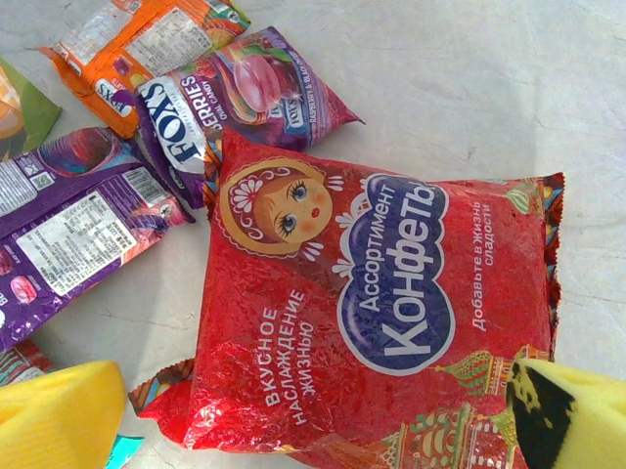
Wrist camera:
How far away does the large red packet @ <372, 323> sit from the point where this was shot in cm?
19.8
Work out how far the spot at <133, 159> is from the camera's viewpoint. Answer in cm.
29.4
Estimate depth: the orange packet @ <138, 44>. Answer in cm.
32.7
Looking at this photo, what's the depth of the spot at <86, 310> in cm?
28.2
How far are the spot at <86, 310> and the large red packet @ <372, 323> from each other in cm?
21.5
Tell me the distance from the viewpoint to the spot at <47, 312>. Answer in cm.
24.9
